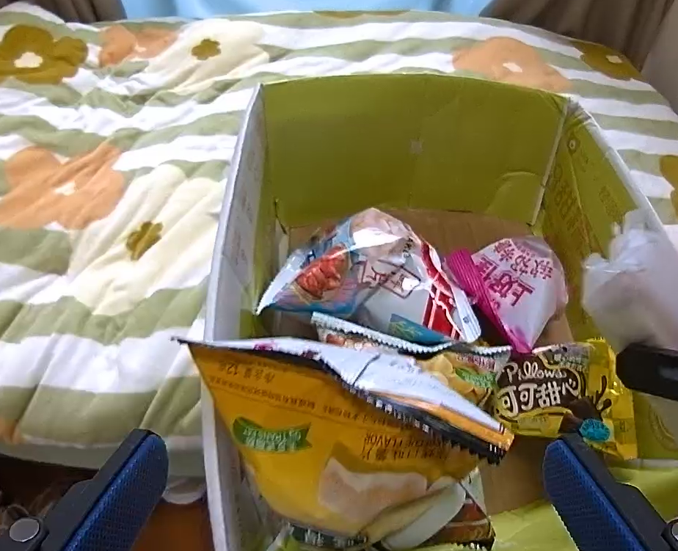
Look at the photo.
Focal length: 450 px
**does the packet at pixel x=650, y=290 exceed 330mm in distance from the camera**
no

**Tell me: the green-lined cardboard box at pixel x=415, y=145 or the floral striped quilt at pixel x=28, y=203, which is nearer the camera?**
the green-lined cardboard box

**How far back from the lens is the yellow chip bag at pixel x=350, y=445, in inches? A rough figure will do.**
about 6in

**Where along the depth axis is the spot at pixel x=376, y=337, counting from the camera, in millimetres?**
about 270mm

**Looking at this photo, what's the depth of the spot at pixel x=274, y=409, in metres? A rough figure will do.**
about 0.16m

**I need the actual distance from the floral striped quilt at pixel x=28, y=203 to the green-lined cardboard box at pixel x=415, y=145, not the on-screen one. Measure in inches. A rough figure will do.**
about 27in

